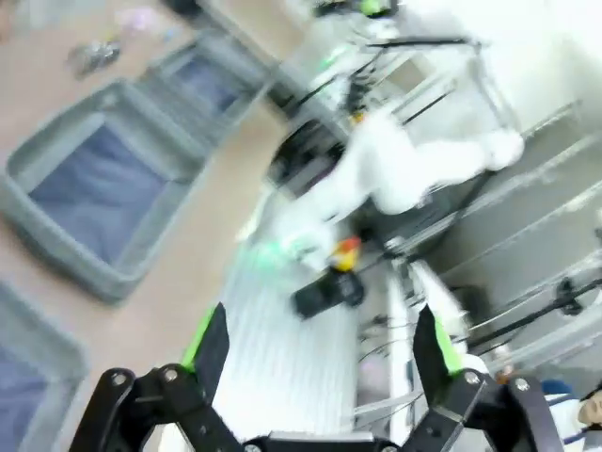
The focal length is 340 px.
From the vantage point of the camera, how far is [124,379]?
3.36 inches

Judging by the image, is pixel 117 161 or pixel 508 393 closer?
pixel 508 393

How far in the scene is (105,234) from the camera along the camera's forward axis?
0.45 meters

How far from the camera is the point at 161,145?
58.8 centimetres

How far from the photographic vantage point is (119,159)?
1.742ft

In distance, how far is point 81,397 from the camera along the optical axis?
0.31 m

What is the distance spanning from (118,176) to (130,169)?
0.03m

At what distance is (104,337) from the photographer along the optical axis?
383mm

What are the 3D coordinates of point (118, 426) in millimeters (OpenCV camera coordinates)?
(-48, 52, 73)

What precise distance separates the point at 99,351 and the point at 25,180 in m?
0.27

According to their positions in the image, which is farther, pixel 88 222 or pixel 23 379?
pixel 88 222

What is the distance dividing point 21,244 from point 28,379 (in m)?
0.18

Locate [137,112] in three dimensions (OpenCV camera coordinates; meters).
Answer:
(-0.289, -0.218, 0.545)

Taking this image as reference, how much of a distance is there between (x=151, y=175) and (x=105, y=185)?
9.6 centimetres

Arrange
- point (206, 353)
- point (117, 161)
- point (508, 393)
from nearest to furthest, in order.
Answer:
point (508, 393)
point (206, 353)
point (117, 161)

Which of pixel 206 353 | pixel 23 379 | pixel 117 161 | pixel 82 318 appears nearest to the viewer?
pixel 206 353

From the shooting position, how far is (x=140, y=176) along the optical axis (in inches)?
21.70

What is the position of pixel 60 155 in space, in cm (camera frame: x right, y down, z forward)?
(-37.6, -12.3, 44.0)

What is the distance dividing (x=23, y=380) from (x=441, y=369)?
403 millimetres

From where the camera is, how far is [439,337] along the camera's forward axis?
0.11 metres

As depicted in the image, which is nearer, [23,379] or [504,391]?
[504,391]

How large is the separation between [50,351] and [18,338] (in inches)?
1.70

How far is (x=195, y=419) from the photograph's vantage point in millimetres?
76
